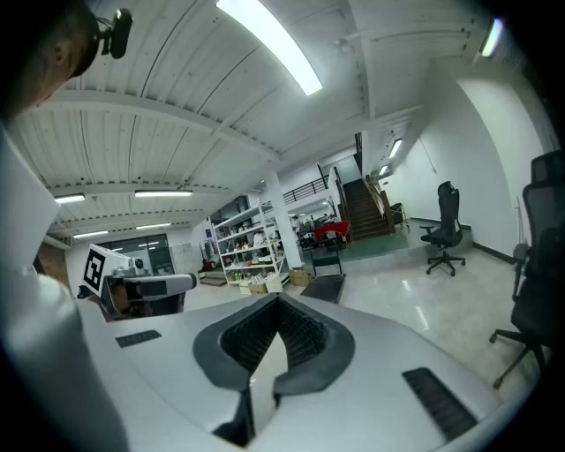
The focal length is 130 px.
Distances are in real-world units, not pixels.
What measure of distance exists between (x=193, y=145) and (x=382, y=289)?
3.628 m

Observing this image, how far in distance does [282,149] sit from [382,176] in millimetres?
5212

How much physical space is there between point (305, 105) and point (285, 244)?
2646 millimetres

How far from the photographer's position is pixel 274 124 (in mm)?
1874

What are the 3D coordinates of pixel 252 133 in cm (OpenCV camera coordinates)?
(-46.2, -160.2, 194.9)

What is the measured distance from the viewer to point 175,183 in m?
2.511

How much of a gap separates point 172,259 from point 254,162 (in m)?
5.509

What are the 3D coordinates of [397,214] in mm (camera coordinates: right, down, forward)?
(3639, -450, 3307)

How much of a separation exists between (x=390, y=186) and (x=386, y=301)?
218.98 inches

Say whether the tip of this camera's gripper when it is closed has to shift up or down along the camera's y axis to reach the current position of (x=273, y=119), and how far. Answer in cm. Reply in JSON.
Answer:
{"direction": "up", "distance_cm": 176.5}

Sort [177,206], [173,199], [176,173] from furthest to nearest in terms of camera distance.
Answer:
[177,206], [173,199], [176,173]

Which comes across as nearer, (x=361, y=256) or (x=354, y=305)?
(x=354, y=305)

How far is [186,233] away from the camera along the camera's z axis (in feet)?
18.480

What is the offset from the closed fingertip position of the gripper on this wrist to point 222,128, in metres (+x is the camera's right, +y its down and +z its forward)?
(-0.802, -1.490, 1.455)

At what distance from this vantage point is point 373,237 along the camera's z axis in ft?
11.627

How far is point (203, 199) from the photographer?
395.6 centimetres

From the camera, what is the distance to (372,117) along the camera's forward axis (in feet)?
5.383

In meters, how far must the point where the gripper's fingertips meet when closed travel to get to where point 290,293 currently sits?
2.622

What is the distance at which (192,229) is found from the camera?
231.19 inches

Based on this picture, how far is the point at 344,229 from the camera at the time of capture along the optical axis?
3249 mm

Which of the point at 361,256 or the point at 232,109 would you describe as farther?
the point at 361,256

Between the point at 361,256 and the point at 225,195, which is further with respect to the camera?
the point at 225,195

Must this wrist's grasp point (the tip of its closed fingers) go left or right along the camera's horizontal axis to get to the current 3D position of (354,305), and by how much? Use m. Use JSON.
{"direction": "right", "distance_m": 0.978}

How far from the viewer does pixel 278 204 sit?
302.6 centimetres

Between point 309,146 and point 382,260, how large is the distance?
2635mm

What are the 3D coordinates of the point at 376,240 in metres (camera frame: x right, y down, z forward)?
(2.627, 0.322, 3.144)

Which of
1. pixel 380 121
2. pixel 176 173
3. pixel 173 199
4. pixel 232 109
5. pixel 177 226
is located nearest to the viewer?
pixel 232 109
